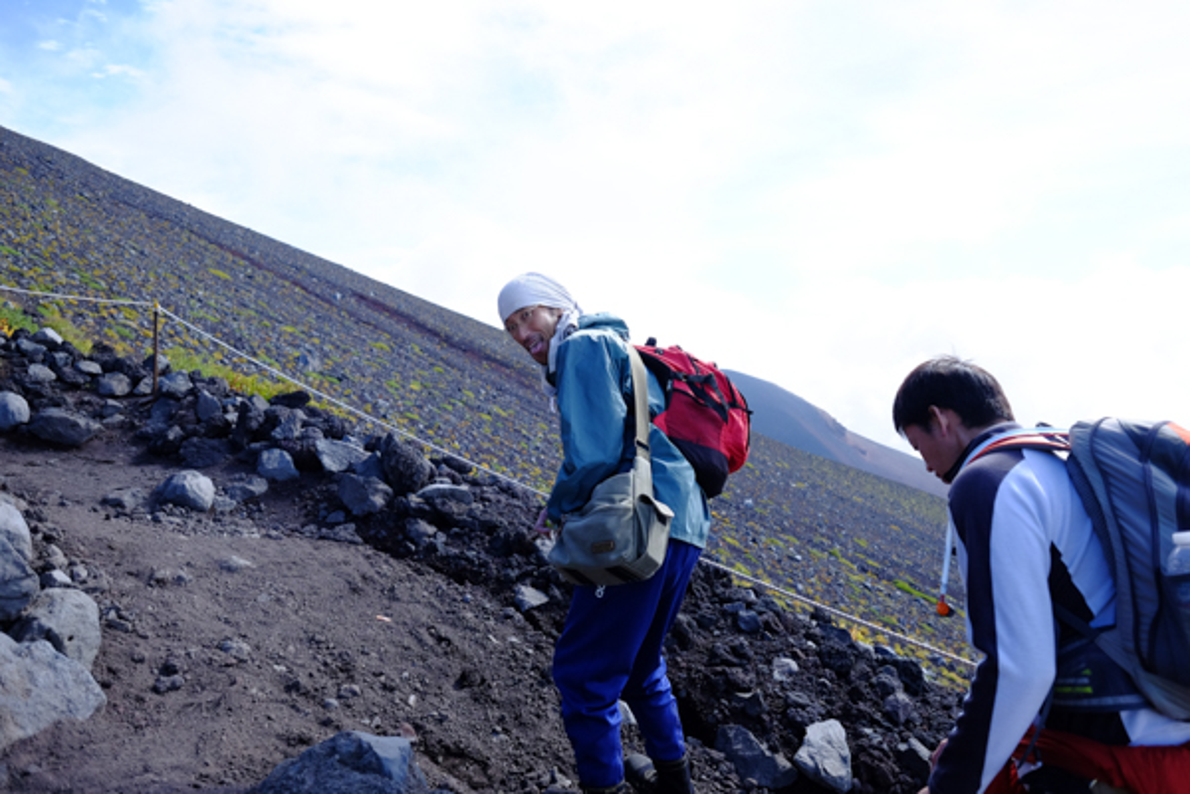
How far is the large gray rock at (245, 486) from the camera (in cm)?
609.0
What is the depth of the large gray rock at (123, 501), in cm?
552.0
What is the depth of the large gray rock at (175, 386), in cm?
758.6
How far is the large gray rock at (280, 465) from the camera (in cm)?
639.5
